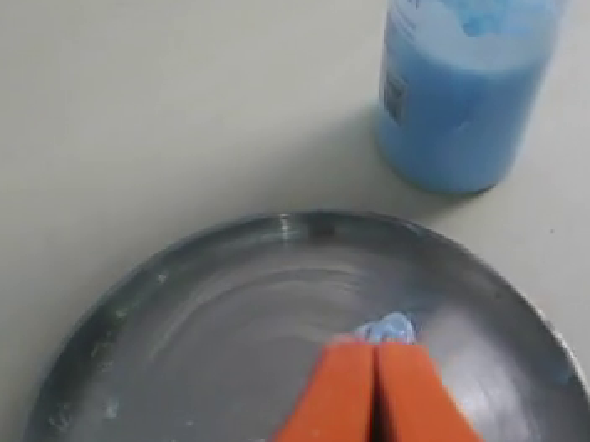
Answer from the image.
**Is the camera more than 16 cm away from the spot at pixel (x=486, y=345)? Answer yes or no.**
yes

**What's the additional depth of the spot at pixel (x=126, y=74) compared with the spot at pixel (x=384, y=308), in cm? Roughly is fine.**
10 cm

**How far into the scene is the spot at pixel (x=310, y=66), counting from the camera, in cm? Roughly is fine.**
51 cm

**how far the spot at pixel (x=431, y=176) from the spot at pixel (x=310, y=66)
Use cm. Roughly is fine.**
12 cm

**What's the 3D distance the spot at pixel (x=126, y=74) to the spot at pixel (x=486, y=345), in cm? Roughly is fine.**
27 cm

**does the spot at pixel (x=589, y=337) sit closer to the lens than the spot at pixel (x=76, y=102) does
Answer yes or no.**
yes

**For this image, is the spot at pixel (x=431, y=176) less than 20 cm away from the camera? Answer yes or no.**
no

